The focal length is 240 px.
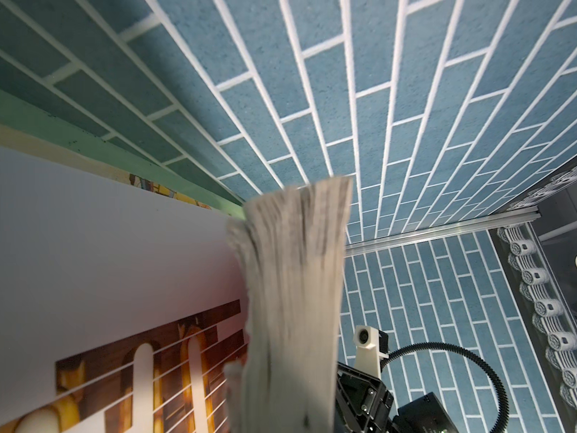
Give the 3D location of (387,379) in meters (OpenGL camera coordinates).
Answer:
(0.300, -0.466, -0.708)

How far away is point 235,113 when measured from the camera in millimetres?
261

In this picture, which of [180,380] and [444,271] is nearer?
[180,380]

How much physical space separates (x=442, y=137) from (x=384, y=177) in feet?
0.343

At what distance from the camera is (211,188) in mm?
390

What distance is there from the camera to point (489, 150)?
39.0 centimetres

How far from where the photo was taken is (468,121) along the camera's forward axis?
322 mm

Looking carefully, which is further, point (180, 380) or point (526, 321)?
point (526, 321)

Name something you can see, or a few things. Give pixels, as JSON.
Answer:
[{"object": "white cover", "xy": [97, 244]}]

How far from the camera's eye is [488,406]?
62.2 centimetres

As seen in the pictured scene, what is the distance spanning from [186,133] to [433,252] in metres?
0.795

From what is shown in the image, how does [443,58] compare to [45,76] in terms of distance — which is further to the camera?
[443,58]

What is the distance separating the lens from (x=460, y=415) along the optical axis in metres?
0.632

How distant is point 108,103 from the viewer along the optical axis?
0.754ft

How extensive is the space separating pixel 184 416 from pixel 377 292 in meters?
0.766

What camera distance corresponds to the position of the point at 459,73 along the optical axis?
255 millimetres

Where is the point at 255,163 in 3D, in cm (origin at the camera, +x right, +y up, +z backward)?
(-4.7, 6.6, -34.7)
